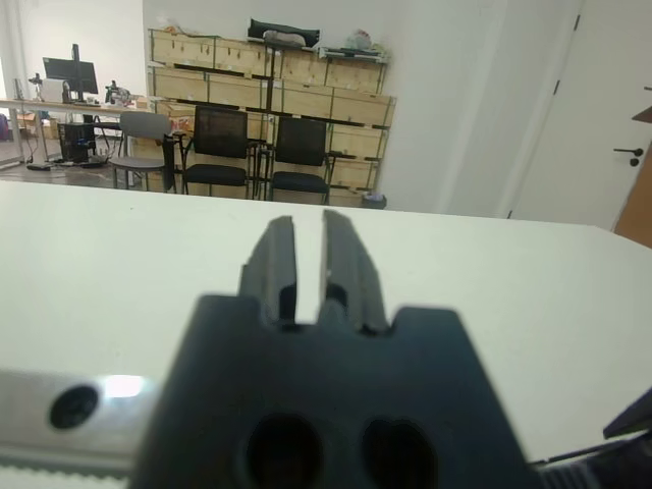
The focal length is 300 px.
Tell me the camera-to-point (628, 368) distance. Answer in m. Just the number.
0.30
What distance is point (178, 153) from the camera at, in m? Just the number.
2.39
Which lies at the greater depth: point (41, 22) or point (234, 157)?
point (41, 22)
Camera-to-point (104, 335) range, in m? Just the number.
0.25
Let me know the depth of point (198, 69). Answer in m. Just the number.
2.35
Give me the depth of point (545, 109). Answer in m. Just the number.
2.33
